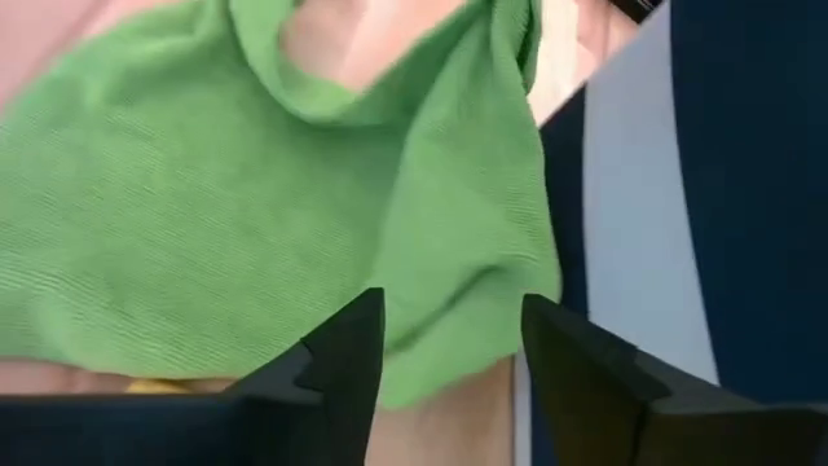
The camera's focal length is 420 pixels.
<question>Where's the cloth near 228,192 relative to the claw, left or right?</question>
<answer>Left, judging by the image.</answer>
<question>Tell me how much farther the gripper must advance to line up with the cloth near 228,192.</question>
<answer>0.139m in the pointing direction.</answer>
